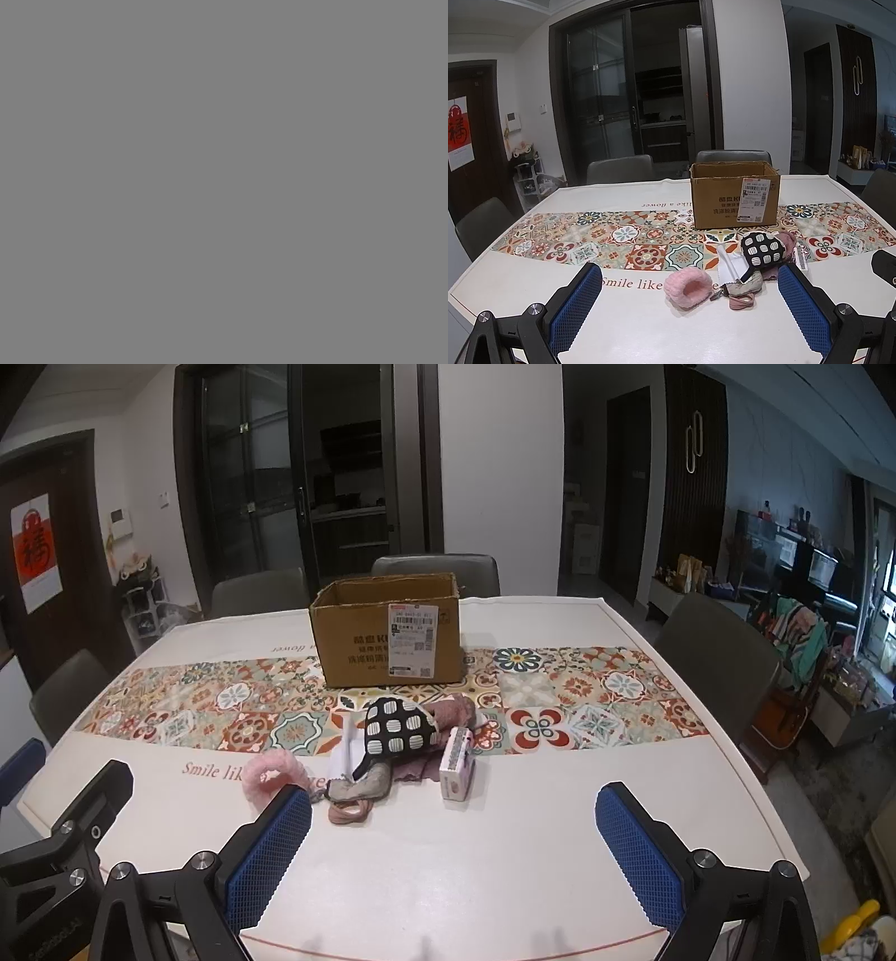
(1) depth from camera for the surface at [723, 23]
Options: 0.68 m | 1.34 m
Solution: 1.34 m
(2) Estimate how far from the lens the open cardboard box @ [734, 199] is.
Options: 1.11 m | 0.25 m | 2.34 m | 0.53 m
Solution: 0.53 m
(3) I'm trying to figure out if the fluffy pink scrunchie @ [689, 287] or the surface at [641, 51] is closer to the camera. Which?
Options: the fluffy pink scrunchie @ [689, 287] | the surface at [641, 51]
Solution: the fluffy pink scrunchie @ [689, 287]
(4) If you measured straight from the surface at [771, 205] to the open cardboard box @ [734, 199] with a ruler, what would you get?
Options: 0.48 m | 0.10 m | 0.05 m | 0.22 m
Solution: 0.10 m
(5) Straight-line distance, the surface at [641, 51] to the fluffy pink scrunchie @ [689, 287]?
Options: 4.03 m | 2.14 m | 0.61 m | 1.14 m
Solution: 4.03 m
(6) What is the Euclidean distance between the white folded cloth @ [731, 266] and the surface at [814, 74]?
Options: 3.64 m | 2.49 m | 5.33 m
Solution: 3.64 m
(7) depth from camera for the white folded cloth @ [731, 266]
Options: 0.39 m | 0.22 m
Solution: 0.39 m
(8) Which of the surface at [642, 115] and the surface at [521, 169] is the camera farther from?
Options: the surface at [521, 169] | the surface at [642, 115]
Solution: the surface at [642, 115]
